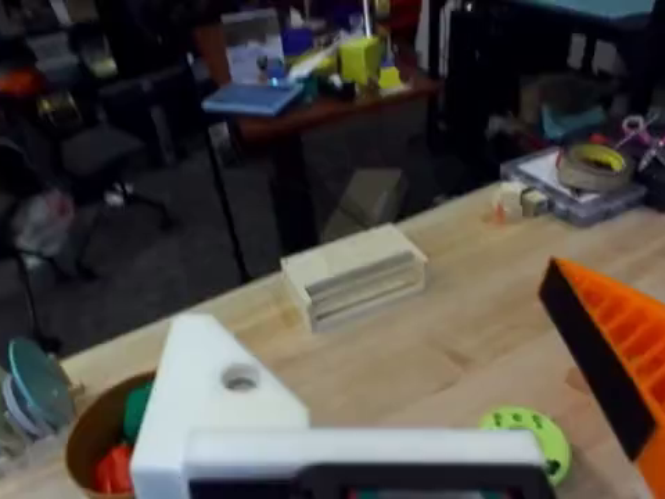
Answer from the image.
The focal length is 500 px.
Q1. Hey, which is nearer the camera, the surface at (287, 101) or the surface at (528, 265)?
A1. surface at (528, 265)

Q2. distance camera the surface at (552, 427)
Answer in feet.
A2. 1.7

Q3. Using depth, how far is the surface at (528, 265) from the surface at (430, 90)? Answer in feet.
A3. 3.4

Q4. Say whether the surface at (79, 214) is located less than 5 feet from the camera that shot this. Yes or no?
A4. No

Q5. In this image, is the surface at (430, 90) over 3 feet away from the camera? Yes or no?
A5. Yes

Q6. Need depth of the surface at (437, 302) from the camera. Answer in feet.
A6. 2.3

